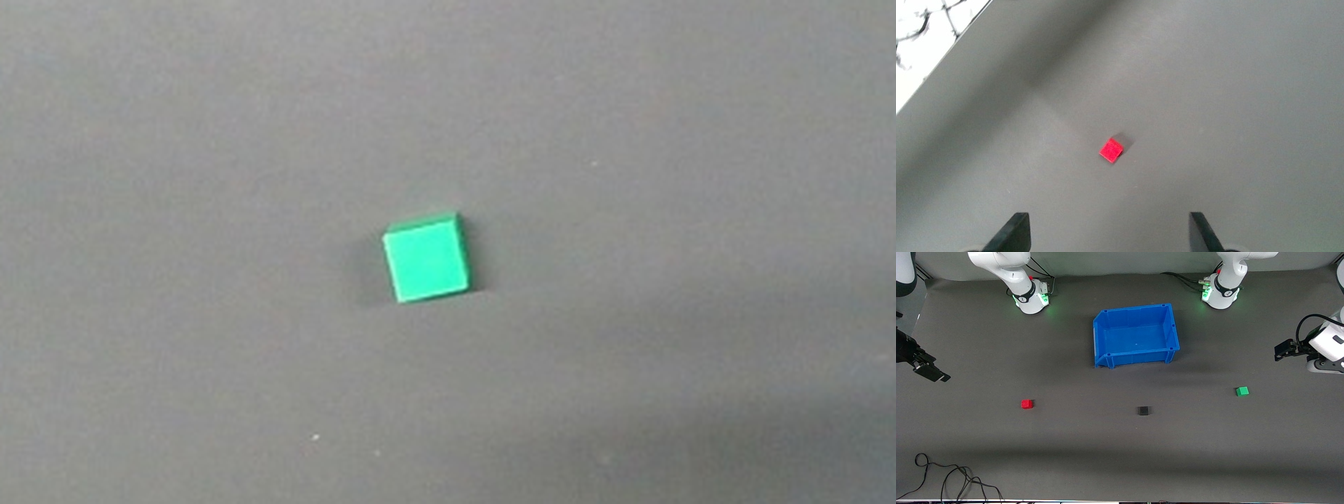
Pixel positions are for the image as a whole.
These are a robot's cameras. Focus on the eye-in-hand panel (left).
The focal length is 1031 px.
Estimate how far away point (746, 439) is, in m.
0.557
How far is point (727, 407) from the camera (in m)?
0.554
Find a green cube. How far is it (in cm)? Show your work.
Location: (430, 258)
Edge pixels: (419, 218), (436, 298)
Apparent size = sqrt((436 - 419)**2 + (298 - 218)**2) = 82 px
Physical size ~ 4.1 cm
Depth = focal length * physical size / apparent size = 1031 * 4.1 / 82 = 51.5 cm
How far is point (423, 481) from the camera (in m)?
0.568
